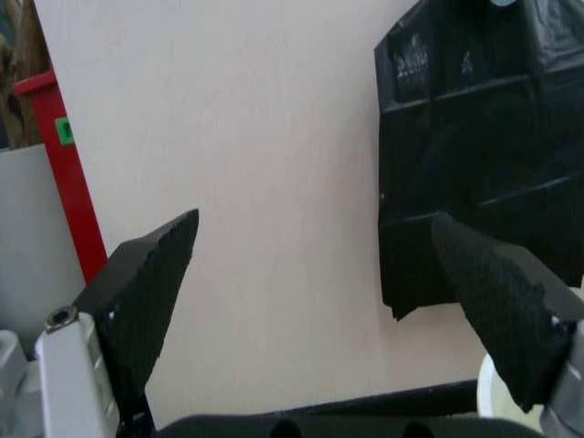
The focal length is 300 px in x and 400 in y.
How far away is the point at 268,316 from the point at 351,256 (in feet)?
0.552

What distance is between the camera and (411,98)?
1.268ft

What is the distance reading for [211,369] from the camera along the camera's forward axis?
0.558 m

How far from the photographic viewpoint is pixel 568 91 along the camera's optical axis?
370 mm

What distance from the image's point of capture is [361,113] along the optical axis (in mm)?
451

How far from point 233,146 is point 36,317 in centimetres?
67.5

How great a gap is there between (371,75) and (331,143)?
95mm

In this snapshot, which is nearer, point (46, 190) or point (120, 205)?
point (120, 205)

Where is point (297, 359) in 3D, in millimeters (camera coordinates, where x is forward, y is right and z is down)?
(554, 8, 194)

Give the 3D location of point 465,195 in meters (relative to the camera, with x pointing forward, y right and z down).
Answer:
(0.419, 0.245, -0.028)

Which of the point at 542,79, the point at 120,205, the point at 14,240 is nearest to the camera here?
the point at 542,79

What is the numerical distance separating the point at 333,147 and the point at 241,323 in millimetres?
285

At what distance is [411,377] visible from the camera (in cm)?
56.6

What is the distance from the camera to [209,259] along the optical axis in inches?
19.91

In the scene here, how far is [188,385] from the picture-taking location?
0.567 metres

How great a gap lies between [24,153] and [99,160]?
0.351m

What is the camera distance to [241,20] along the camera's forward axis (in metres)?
0.419

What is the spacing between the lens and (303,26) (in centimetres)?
42.2

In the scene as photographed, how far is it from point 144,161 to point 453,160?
1.523 ft

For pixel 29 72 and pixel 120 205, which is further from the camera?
pixel 29 72

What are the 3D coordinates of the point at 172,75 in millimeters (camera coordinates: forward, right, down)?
(436, -180, -165)

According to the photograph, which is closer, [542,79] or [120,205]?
[542,79]

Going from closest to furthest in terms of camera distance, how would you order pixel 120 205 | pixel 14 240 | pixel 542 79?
pixel 542 79, pixel 120 205, pixel 14 240
